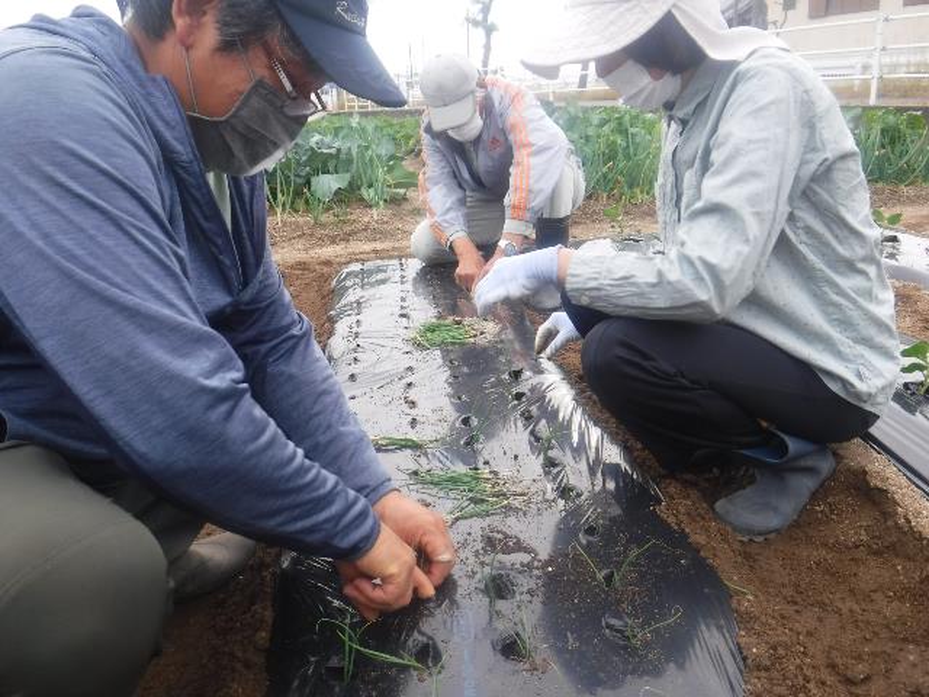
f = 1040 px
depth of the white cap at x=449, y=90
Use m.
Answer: 2.9
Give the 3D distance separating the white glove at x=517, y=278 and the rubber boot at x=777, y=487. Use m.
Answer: 0.6
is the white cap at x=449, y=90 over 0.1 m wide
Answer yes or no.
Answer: Yes.
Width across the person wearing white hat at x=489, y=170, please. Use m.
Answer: 0.5
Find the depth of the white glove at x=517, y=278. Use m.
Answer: 1.9
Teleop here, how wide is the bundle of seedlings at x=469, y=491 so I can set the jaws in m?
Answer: 0.1
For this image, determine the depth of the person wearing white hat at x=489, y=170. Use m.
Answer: 3.2
